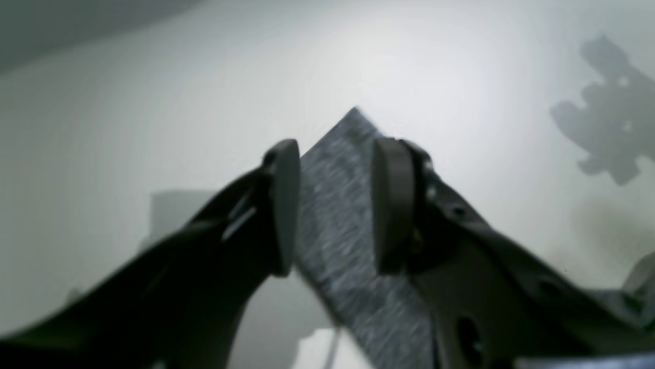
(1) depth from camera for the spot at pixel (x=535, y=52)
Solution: 275 mm
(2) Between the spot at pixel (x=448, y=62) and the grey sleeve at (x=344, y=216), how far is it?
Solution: 162 mm
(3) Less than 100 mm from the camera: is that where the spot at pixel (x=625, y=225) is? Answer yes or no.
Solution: no
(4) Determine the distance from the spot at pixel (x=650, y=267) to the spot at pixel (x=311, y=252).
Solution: 244 mm
